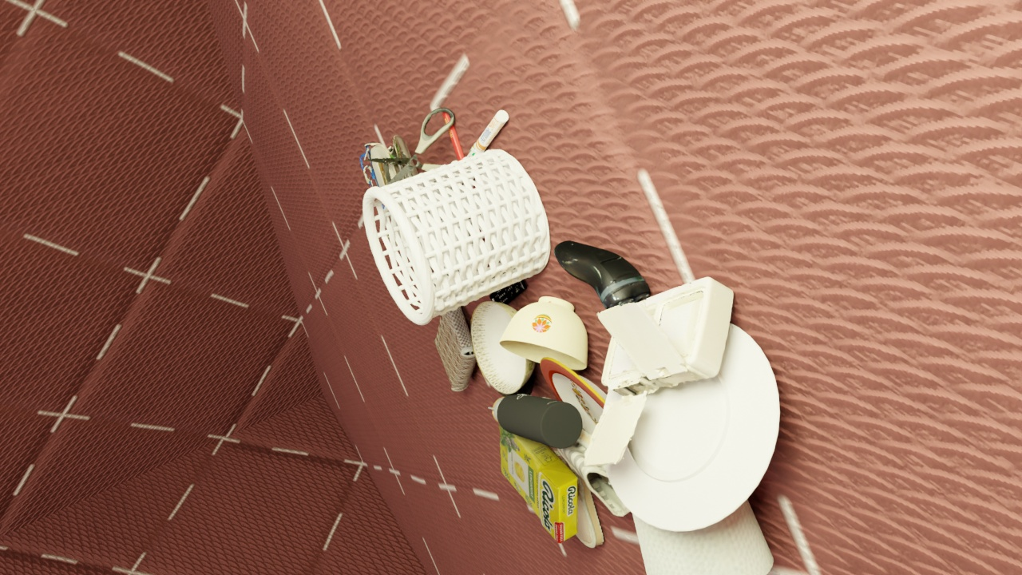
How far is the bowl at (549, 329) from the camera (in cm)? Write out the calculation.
Edge pixels: (500, 337), (588, 337)
Actual size across the line of sight ≈ 11.5 cm
Apparent size = 588 - 500 = 88 px
Focal length ≈ 730 px
Depth = focal length × actual size / apparent size = 730 × 11.5 / 88 = 95.4 cm
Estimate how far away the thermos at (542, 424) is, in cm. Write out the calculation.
Edge pixels: (494, 402), (581, 432)
Actual size across the line of sight ≈ 13.4 cm
Apparent size = √((581 - 494)² + (432 - 402)²) = 92 px
Depth = focal length × actual size / apparent size = 730 × 13.4 / 92 = 106.3 cm
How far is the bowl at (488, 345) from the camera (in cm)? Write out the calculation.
Edge pixels: (484, 301), (516, 392)
Actual size across the line of sight ≈ 14.6 cm
Apparent size = √((516 - 484)² + (392 - 301)²) = 96 px
Depth = focal length × actual size / apparent size = 730 × 14.6 / 96 = 111.0 cm
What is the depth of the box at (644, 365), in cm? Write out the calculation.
Edge pixels: (729, 288), (587, 464)
Actual size across the line of sight ≈ 21.1 cm
Apparent size = √((729 - 587)² + (464 - 288)²) = 226 px
Depth = focal length × actual size / apparent size = 730 × 21.1 / 226 = 68.2 cm
